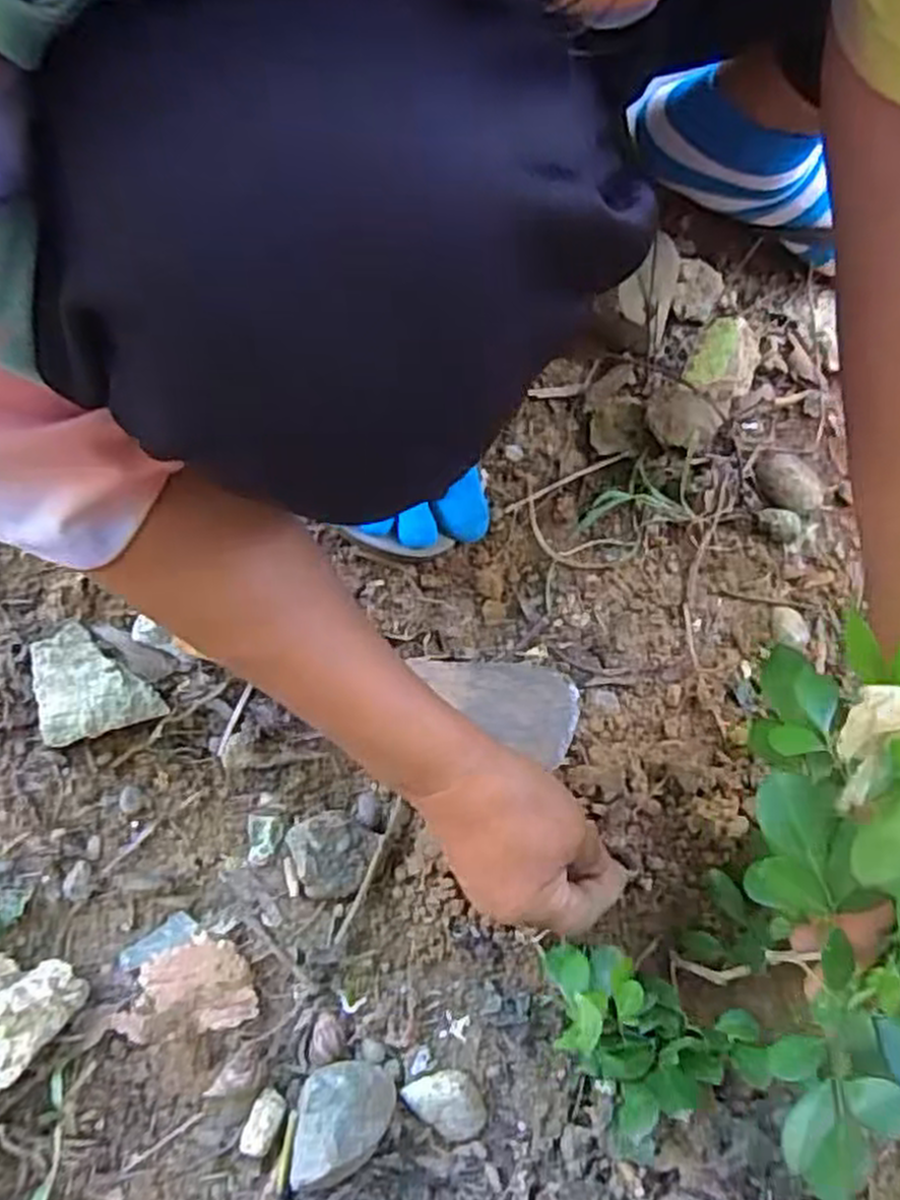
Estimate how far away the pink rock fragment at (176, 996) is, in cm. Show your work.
Edge pixels: (114, 1014), (258, 1014)
Physical span ≈ 7.8 cm
Apparent span = 258 - 114 = 144 px
Focal length ≈ 810 px
Distance from the camera = focal length * physical span / apparent span = 810 * 7.8 / 144 = 43.9 cm
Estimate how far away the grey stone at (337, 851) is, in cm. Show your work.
Edge pixels: (283, 839), (379, 839)
Physical span ≈ 5.5 cm
Apparent span = 379 - 283 = 96 px
Distance from the camera = focal length * physical span / apparent span = 810 * 5.5 / 96 = 46.4 cm
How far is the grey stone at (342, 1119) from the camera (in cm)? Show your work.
Edge pixels: (335, 1062), (335, 1186)
Physical span ≈ 6.2 cm
Apparent span = 1186 - 1062 = 124 px
Distance from the camera = focal length * physical span / apparent span = 810 * 6.2 / 124 = 40.5 cm
